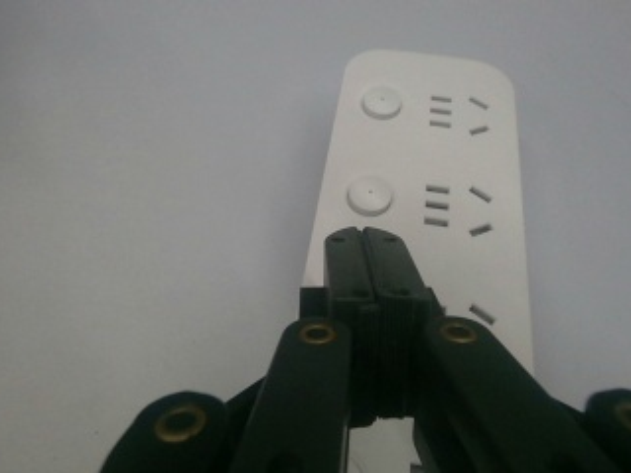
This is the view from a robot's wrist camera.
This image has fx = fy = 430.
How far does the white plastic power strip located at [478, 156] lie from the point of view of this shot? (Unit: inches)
5.9 in.

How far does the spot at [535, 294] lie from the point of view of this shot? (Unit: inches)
6.4 in.

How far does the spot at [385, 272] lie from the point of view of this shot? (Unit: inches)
3.3 in.

